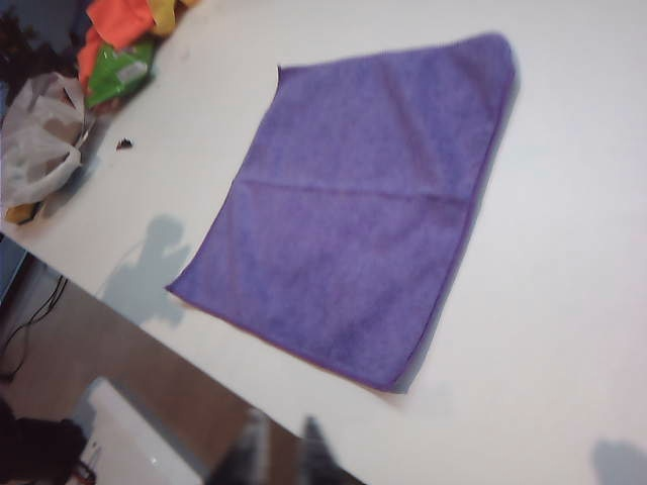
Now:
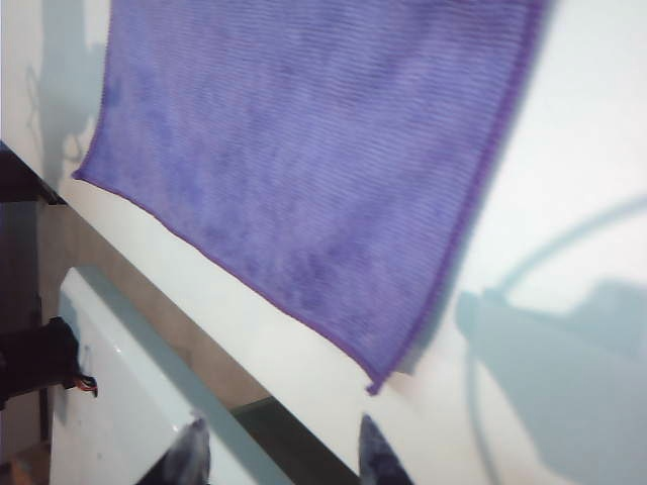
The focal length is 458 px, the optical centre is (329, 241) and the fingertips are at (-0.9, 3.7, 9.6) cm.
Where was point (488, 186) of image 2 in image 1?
[452, 282]
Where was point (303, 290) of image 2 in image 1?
[340, 348]
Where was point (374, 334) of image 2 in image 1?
[384, 368]
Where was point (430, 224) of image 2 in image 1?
[422, 302]
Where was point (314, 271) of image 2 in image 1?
[350, 334]
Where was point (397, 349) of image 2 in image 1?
[399, 372]
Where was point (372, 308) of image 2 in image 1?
[384, 353]
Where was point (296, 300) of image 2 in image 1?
[333, 355]
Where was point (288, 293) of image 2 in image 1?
[329, 351]
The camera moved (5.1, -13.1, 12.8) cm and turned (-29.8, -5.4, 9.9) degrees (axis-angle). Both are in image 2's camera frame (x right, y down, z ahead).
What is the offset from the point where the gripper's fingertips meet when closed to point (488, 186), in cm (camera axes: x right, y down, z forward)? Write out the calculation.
Match in image 1: (452, 282)
Lens distortion: small
Without the rotation = (452, 282) rotated by (29.8, 5.4, -9.9) degrees = (500, -2)
Parallax in y = -2 - 186 = -188 px
Pixels from centre = -2 - 241 = -243 px
Depth = (focal length × move down - pixels from centre × move ahead) / parallax = (458 × (-13.1) - (-243) × 12.8) / (-188) = (-5999.8 - (-3110.4)) / (-188) = -2889.4 / (-188) = 15.4 cm
Right of the camera = (x - centre x) × depth / focal length = (488 - 329) × 15.4 / 458 = 5.3 cm
Down from the camera = (y - centre y) × depth / focal length = (186 - 241) × 15.4 / 458 = -1.8 cm
Offset = (right, down, depth) - fingertips = (5.3, -1.8, 15.4) - (-0.9, 3.7, 9.6) = (6.2, -5.5, 5.8) cm
Between the fingers? no
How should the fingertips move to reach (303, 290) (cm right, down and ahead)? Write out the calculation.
Match in image 1: (340, 348)
Lens distortion: small
Without the rotation = (340, 348) rotated by (29.8, 5.4, -9.9) degrees = (382, 97)
Parallax in y = 97 - 290 = -193 px
Pixels from centre = 97 - 241 = -144 px
Depth = (focal length × move down - pixels from centre × move ahead) / parallax = (458 × (-13.1) - (-144) × 12.8) / (-193) = (-5999.8 - (-1843.2)) / (-193) = -4156.6 / (-193) = 21.5 cm
Right of the camera = (x - centre x) × depth / focal length = (303 - 329) × 21.5 / 458 = -1.2 cm
Down from the camera = (y - centre y) × depth / focal length = (290 - 241) × 21.5 / 458 = 2.3 cm
Offset = (right, down, depth) - fingertips = (-1.2, 2.3, 21.5) - (-0.9, 3.7, 9.6) = (-0.3, -1.4, 11.9) cm
Between the fingers? no
